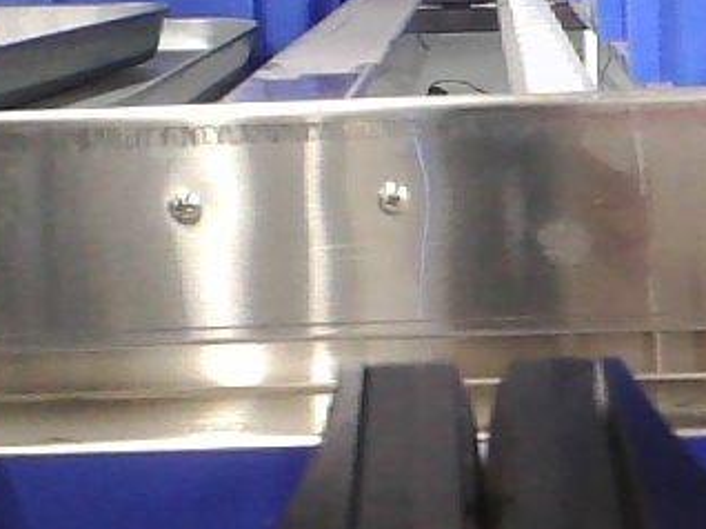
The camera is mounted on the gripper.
Which is at a greater distance from the camera, pixel (7, 521) or the steel rail at (687, 218)? Return JSON. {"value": "pixel (7, 521)"}
Which is at a greater distance from the camera, pixel (311, 463) or pixel (47, 278)? Return JSON. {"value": "pixel (47, 278)"}
Looking at this photo, what's the depth of pixel (467, 283), in cm? Return JSON. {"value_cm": 29.2}
Please tell me the depth of pixel (187, 363) as seen from the camera. In cm, please. Return JSON. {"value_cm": 31.1}
What depth would a depth sensor at the camera report for pixel (78, 183), in cm? Return JSON. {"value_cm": 29.9}
